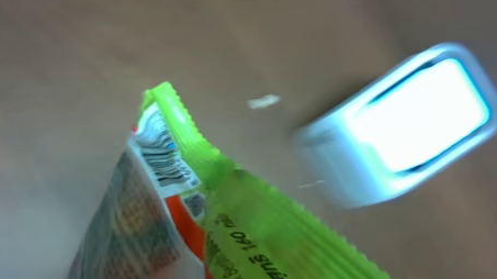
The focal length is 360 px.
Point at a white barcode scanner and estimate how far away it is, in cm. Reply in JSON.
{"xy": [419, 118], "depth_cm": 29.8}
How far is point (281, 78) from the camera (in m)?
0.351
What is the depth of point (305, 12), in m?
0.369
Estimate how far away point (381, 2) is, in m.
0.342
